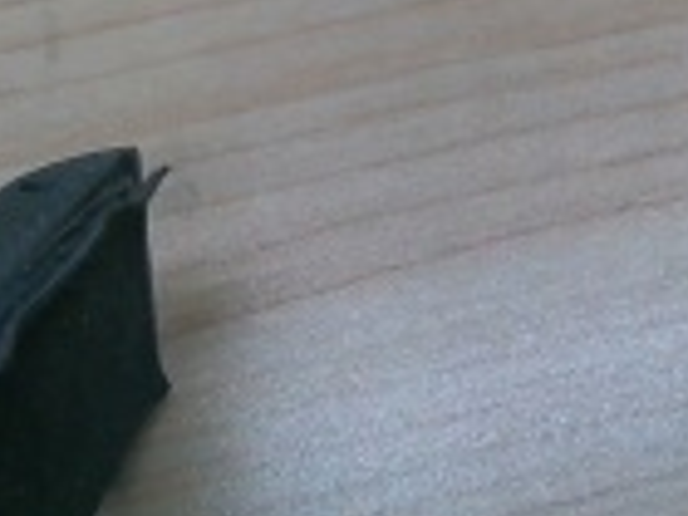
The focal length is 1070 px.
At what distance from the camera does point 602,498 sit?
0.10 meters

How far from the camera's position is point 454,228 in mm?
116

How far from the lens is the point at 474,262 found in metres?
0.11

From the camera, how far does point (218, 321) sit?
11.4 centimetres

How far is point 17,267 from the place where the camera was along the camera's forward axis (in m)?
0.07

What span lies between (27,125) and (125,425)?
0.138 feet

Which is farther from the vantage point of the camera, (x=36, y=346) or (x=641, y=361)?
(x=641, y=361)

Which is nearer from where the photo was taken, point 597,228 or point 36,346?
point 36,346

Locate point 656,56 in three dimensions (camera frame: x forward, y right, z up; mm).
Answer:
(121, 37, 24)

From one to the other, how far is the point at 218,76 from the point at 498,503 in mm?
57

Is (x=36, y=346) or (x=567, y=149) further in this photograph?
(x=567, y=149)

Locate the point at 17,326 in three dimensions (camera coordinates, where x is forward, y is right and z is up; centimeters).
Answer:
(7.1, -2.1, -0.4)

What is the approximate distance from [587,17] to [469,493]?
5.7 centimetres

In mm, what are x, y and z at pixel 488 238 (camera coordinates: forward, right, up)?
(115, 16, 2)

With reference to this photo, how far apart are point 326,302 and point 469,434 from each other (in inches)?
0.80

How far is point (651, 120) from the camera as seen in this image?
4.65 inches

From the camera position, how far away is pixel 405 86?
12.2 cm

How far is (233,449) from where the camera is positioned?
109mm

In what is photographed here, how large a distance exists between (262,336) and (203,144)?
0.078 feet

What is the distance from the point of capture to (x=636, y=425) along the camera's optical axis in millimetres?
106
